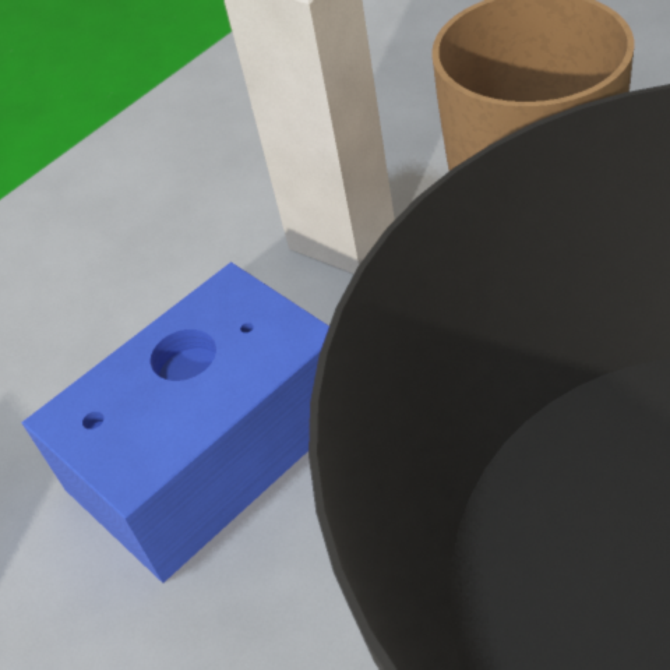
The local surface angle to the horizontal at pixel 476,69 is 88°.
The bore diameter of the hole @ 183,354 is 2.1 cm.
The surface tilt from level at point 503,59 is 88°.
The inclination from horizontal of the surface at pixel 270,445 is 90°.
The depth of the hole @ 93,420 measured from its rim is 0.5 cm.
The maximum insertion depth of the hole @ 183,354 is 1.0 cm.
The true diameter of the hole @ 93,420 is 0.7 cm.
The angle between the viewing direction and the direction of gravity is 42°.
